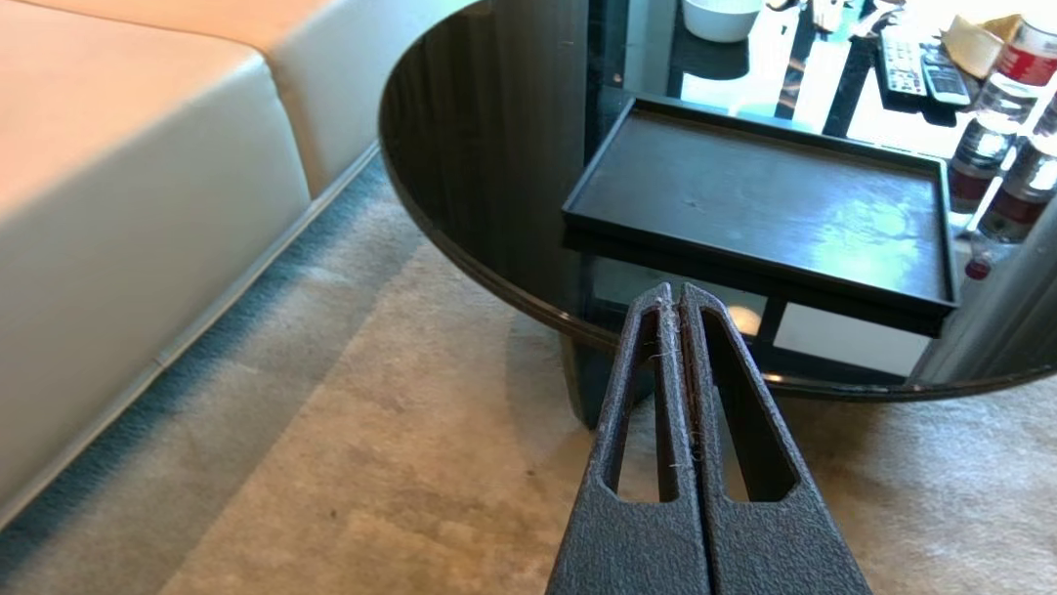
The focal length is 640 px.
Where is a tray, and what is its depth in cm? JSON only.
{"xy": [779, 207], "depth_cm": 64.1}
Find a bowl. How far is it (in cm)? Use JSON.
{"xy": [722, 21], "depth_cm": 90.2}
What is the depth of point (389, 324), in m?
1.095
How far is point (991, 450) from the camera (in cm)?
99.4
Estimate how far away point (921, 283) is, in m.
0.574
